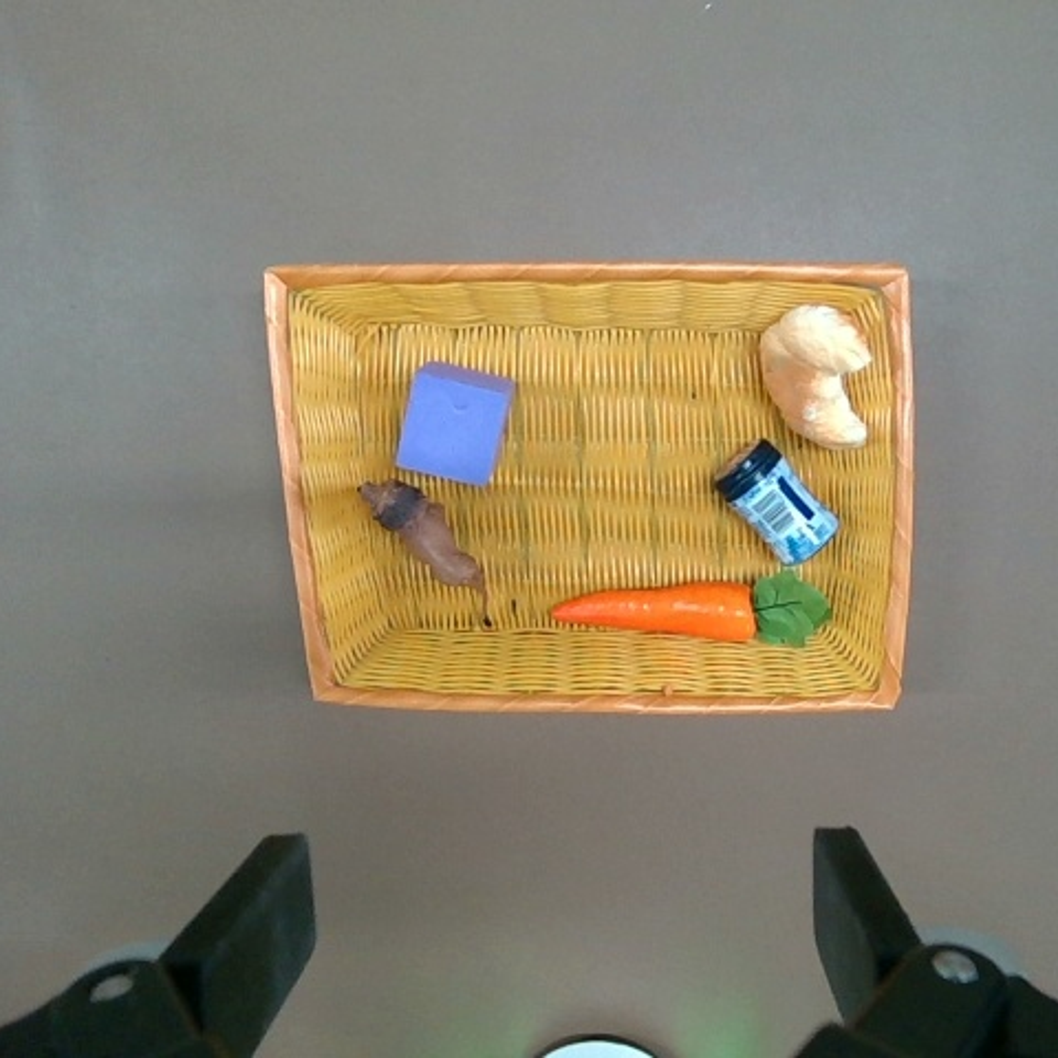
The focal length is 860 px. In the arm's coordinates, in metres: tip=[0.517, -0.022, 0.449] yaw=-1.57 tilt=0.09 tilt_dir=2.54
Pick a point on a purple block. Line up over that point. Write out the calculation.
Purple block: at (457, 406)
Going straight down, the gripper lands at: (631, 498)
Offset right in the image: about -0.105 m
Offset up in the image: about 0.068 m
Image right, in the arm's axes = (cos(yaw), sin(yaw)) = (cos(-1.57), sin(-1.57)) = (0.001, -1.000)
Image up, in the arm's axes = (-sin(yaw), cos(yaw)) = (1.000, 0.001)
Move = offset right * image right + offset up * image up = -0.105 * (0.001, -1.000) + 0.068 * (1.000, 0.001) = (0.068, 0.105) m
Goal = tip + move = (0.517, -0.022) + (0.068, 0.105) = (0.585, 0.083) m
Distance to move = sqrt(0.068^2 + 0.105^2) = 0.125 m
Lined up before moving (within 0.02 m)? 0.125 >= 0.02, so no
